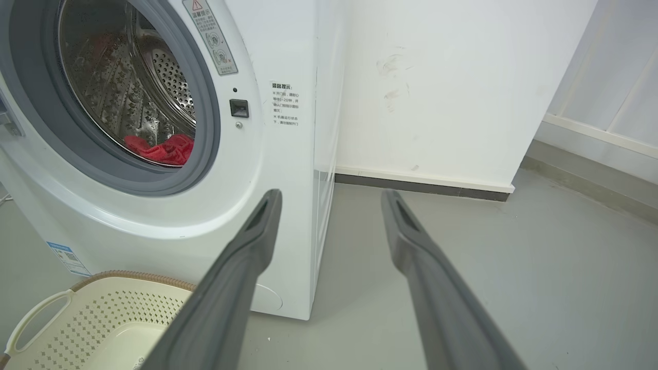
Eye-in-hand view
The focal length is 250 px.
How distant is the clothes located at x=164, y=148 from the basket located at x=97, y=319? Close to 0.374 metres.
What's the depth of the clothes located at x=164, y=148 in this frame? I'd say 0.495 metres.
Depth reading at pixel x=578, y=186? It's about 1.123 metres away.
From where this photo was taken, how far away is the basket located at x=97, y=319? 0.487 metres, roughly.
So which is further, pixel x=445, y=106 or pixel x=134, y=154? Pixel x=445, y=106 is more distant.
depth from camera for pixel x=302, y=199 About 0.363 metres from the camera.
